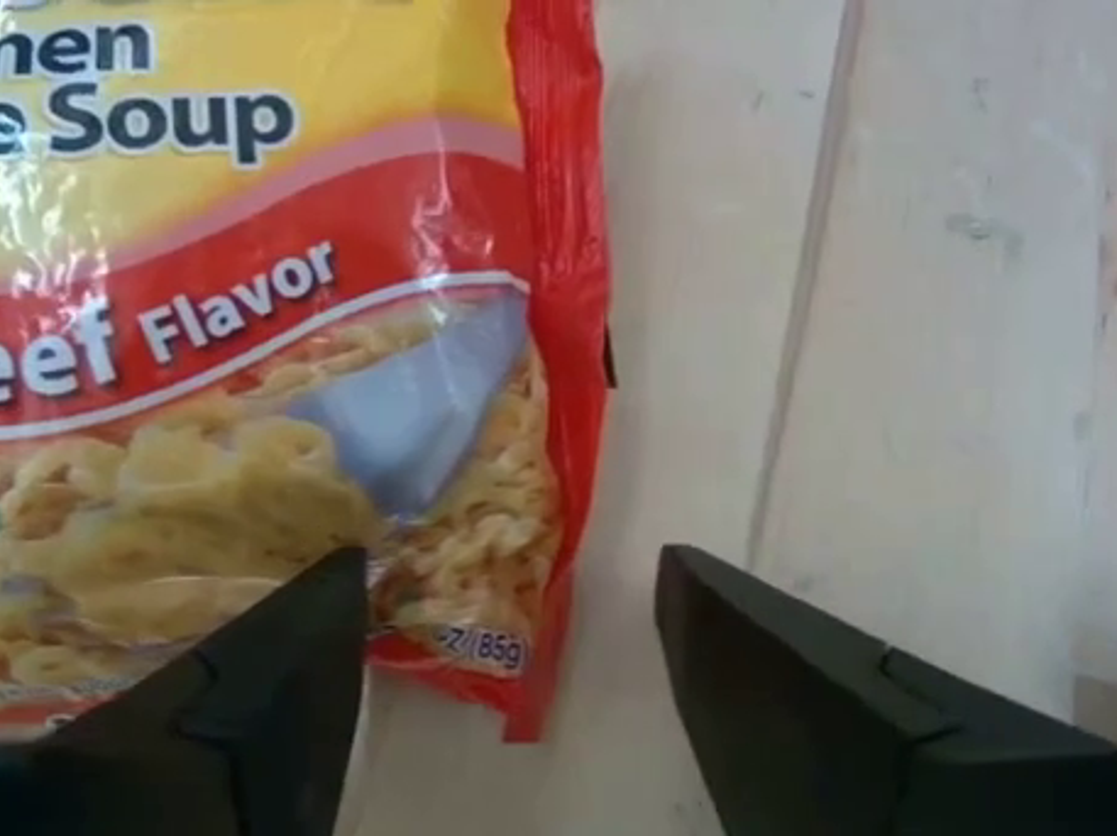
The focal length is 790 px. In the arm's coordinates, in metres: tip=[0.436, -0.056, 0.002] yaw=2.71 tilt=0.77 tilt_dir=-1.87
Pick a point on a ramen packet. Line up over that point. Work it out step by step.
Ramen packet: pixel (140, 279)
Spot straight below the gripper: (525, 585)
Gap right in the picture ≈ -0.041 m
Gap up in the picture ≈ 0.029 m
Picture right, in the arm's axes = (cos(yaw), sin(yaw)) = (cos(2.71), sin(2.71)) = (-0.908, 0.418)
Picture up, in the arm's axes = (-sin(yaw), cos(yaw)) = (-0.418, -0.908)
Move = gap right × picture right + gap up × picture up = -0.041 × (-0.908, 0.418) + 0.029 × (-0.418, -0.908) = (0.025, -0.043) m
Target = tip + move = (0.436, -0.056) + (0.025, -0.043) = (0.461, -0.099) m
Length of the move = √(0.025² + (-0.043)²) = 0.050 m
Lined up already (within 0.02 m)? 0.050 ≥ 0.02, so no
